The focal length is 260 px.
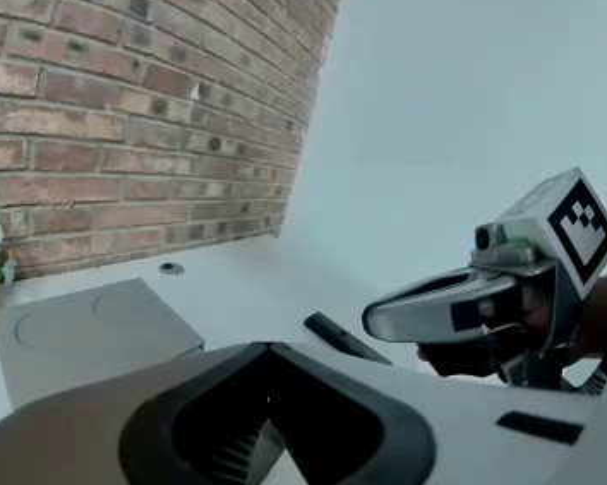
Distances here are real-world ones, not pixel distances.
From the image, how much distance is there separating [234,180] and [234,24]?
0.415 m

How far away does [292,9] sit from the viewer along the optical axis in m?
0.605

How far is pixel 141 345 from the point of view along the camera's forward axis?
0.279m

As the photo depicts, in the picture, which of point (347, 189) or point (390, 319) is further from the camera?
point (347, 189)

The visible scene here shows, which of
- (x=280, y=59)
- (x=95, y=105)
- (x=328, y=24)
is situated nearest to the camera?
(x=95, y=105)

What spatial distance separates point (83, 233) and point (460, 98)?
107.6cm

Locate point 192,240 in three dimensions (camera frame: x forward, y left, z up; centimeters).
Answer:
(66.3, 30.0, 0.2)

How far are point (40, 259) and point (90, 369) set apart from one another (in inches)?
11.44

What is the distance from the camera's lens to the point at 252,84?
615 millimetres

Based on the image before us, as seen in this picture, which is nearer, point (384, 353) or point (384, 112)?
point (384, 353)

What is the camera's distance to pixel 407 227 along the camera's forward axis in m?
0.854

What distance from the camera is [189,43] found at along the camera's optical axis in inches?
16.26

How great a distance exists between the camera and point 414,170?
0.815m

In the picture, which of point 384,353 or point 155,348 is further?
point 384,353

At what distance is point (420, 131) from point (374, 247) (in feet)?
1.382

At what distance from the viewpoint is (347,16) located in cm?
78.8

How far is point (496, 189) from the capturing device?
0.711 m

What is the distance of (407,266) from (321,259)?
11.57 inches

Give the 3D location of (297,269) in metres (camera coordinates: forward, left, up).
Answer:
(0.767, 0.017, -0.081)

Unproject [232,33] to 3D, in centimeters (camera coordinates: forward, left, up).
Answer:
(48.5, 15.4, 49.6)

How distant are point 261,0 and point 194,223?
62.9 centimetres

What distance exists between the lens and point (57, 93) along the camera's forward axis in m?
0.257

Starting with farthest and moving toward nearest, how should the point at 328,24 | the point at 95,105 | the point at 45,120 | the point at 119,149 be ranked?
1. the point at 328,24
2. the point at 119,149
3. the point at 95,105
4. the point at 45,120
